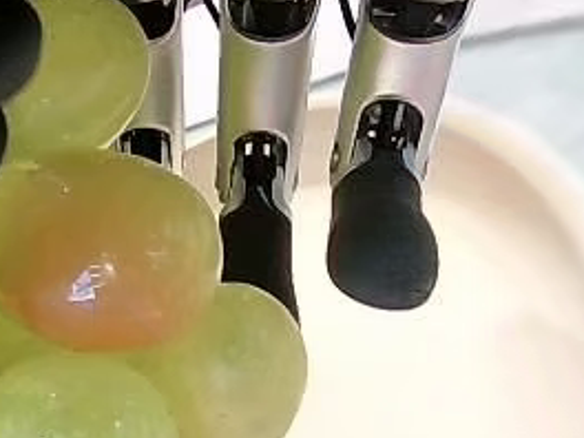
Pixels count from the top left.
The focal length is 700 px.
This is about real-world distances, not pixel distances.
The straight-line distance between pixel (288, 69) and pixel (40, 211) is 2.6 in.
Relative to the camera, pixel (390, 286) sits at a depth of 4.7 in.
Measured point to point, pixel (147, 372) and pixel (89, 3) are 2.1 in apart.
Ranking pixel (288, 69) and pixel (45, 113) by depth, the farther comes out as pixel (288, 69).
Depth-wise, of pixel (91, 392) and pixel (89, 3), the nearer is pixel (91, 392).
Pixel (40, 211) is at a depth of 3.3 in.
